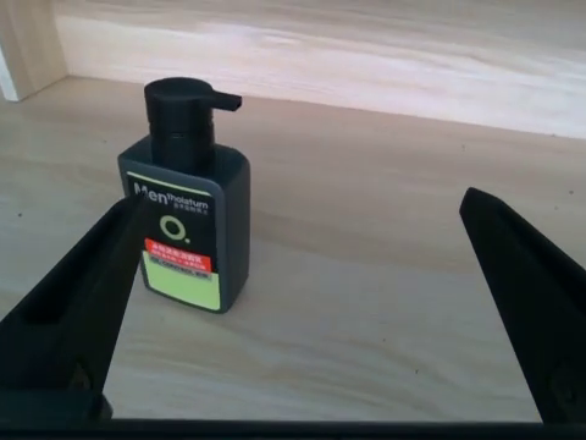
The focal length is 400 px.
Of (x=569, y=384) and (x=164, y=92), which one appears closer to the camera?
(x=569, y=384)

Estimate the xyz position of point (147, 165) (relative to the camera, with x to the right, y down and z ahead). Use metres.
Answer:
(-0.073, -0.027, 0.195)

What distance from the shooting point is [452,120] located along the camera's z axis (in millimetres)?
442

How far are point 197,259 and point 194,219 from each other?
25mm

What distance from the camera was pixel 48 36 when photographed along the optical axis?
1.489 feet

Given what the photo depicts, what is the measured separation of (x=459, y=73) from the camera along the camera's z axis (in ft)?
1.349

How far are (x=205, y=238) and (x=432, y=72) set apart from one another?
1.060ft

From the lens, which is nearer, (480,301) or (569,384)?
(569,384)

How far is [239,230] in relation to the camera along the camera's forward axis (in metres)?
0.219

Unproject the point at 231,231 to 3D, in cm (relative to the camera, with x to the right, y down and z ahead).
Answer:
(-3.3, 0.6, 21.0)

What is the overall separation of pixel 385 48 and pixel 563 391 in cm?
38.5

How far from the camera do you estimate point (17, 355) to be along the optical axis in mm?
66

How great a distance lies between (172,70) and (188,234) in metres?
0.321

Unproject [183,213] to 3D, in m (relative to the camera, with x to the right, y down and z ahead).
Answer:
(-0.057, -0.003, 0.204)

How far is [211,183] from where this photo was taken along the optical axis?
19.2cm

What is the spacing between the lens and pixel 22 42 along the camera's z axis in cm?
43.3

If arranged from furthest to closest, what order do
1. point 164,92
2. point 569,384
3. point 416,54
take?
point 416,54 > point 164,92 > point 569,384

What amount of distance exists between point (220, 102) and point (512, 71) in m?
0.341

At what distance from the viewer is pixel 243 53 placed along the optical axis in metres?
0.431

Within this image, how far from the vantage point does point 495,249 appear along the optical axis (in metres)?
0.110

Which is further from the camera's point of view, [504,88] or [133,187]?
[504,88]

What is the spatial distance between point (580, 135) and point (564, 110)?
3.7 cm

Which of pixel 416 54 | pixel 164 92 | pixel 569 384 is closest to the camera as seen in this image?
pixel 569 384
